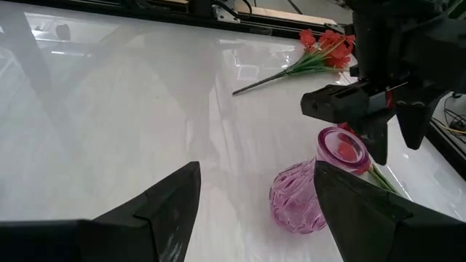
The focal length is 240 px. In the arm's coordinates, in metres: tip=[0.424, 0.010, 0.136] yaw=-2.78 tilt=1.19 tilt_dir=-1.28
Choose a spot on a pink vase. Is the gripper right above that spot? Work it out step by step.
Pink vase: at (297, 198)
Going straight down, the gripper lands: below the image
Offset right in the image ≈ 0.059 m
Offset up in the image ≈ 0.043 m
Image right, in the arm's axes = (cos(yaw), sin(yaw)) = (cos(-2.78), sin(-2.78)) = (-0.935, -0.354)
Image up, in the arm's axes = (-sin(yaw), cos(yaw)) = (0.354, -0.935)
Move = offset right × image right + offset up × image up = 0.059 × (-0.935, -0.354) + 0.043 × (0.354, -0.935) = (-0.040, -0.061) m
New position = tip + move = (0.424, 0.010) + (-0.040, -0.061) = (0.384, -0.051) m
Length of the move = √((-0.040)² + (-0.061)²) = 0.073 m
Lined up (within 0.02 m)? 0.073 ≥ 0.02, so no
